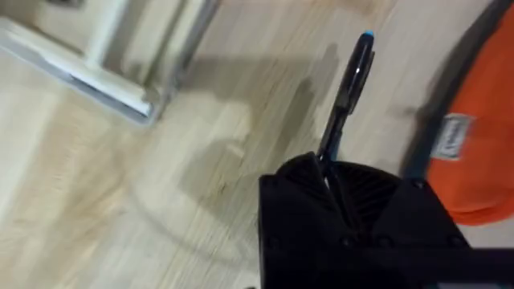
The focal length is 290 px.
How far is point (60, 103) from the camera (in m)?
0.27
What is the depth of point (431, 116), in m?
0.28
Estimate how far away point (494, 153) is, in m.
0.22
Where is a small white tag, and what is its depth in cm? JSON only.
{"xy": [458, 121], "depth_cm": 23.8}
